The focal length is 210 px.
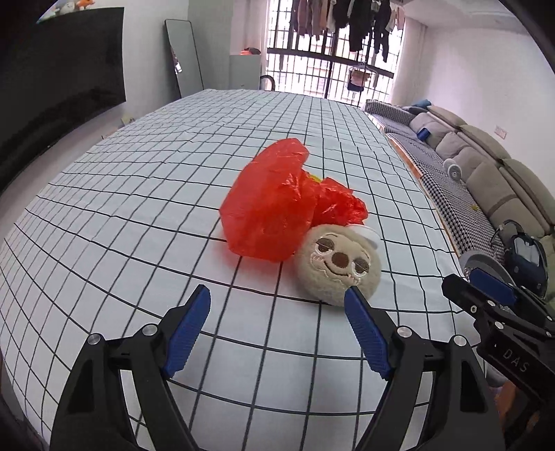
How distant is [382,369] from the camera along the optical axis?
2.38 inches

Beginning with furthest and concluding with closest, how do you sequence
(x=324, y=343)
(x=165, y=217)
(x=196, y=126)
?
(x=196, y=126)
(x=165, y=217)
(x=324, y=343)

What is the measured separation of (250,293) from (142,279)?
4.15 inches

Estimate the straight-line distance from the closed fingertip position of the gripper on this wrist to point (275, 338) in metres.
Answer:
0.05

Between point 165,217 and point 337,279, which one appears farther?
point 165,217

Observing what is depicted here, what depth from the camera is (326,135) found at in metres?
0.46

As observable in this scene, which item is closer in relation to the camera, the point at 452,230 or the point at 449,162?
the point at 452,230

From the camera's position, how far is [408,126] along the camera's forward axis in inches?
85.79

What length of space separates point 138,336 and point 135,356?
1.1cm

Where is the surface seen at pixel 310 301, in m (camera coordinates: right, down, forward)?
(0.027, 0.059, 0.174)

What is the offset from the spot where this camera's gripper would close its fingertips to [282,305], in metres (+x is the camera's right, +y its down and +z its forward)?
(0.004, 0.026, 0.039)

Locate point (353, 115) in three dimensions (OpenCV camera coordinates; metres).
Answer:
(0.287, -0.445, 0.685)

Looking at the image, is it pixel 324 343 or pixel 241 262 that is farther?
pixel 241 262

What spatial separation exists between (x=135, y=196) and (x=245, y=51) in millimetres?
3441

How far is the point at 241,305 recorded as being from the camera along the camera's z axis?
16.6 centimetres

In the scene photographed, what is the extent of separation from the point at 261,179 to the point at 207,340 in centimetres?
12.8

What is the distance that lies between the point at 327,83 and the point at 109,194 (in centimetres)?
398.3

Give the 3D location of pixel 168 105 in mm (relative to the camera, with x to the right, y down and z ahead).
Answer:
(-440, -509, 660)

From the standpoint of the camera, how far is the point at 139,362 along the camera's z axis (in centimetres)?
5.0

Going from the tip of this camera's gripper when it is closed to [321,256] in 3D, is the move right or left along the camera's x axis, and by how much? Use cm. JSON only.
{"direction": "right", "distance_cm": 3.3}

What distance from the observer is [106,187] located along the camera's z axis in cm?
26.3

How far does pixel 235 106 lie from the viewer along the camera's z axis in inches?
24.07

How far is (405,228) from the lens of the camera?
25.3 cm

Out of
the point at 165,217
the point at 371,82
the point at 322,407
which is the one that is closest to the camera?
the point at 322,407

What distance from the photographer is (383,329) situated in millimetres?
75

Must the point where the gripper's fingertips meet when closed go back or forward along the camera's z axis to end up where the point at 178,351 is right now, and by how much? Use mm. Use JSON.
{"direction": "back", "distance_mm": 64}

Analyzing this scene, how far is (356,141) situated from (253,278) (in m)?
0.44
